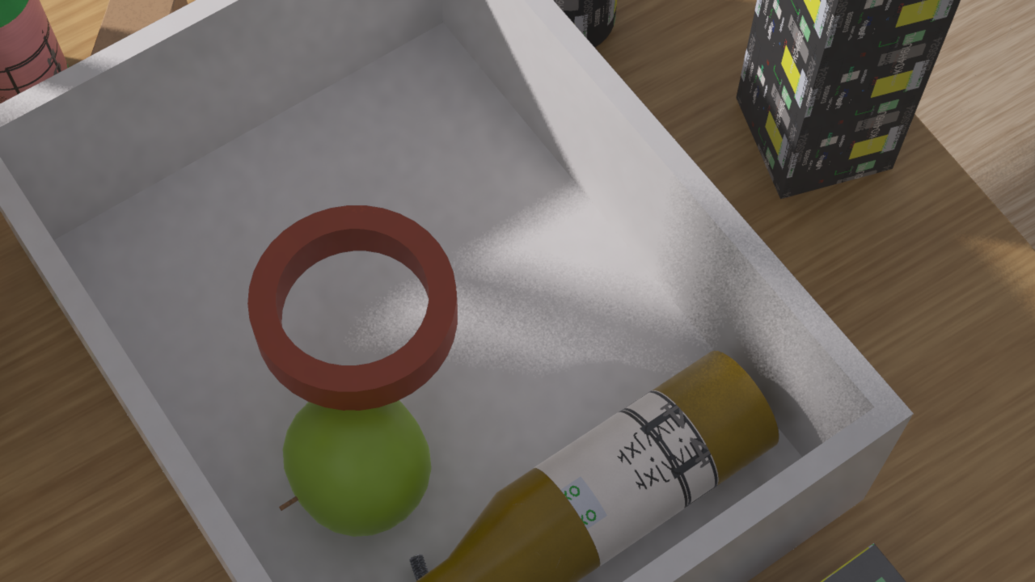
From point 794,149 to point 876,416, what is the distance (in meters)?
0.20

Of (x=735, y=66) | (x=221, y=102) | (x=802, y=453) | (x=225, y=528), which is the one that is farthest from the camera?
(x=735, y=66)

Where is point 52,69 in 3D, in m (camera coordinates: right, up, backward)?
(-0.274, 0.130, -0.928)

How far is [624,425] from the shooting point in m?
0.80

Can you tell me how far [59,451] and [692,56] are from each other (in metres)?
0.44

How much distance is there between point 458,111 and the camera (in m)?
0.95

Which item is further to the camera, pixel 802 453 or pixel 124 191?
pixel 124 191

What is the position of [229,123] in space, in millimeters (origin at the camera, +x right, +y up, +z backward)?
(-169, 99, -928)

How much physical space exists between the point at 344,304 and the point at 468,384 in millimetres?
87

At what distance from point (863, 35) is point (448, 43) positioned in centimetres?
28.4

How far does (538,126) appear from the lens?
0.93 metres

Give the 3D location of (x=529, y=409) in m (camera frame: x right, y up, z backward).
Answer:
(0.006, -0.065, -0.865)

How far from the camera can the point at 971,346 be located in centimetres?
88.5

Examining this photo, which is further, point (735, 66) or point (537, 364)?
point (735, 66)

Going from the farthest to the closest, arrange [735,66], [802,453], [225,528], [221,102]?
[735,66]
[221,102]
[802,453]
[225,528]

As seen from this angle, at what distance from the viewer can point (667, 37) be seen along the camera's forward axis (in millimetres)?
981

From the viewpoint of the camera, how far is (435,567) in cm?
82.5

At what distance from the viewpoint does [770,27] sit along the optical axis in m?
0.86

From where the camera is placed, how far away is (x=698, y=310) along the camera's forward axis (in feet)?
2.85

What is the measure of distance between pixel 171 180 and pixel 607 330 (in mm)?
273

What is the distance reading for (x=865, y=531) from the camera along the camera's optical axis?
83.6 cm

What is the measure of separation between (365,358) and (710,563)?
250 millimetres
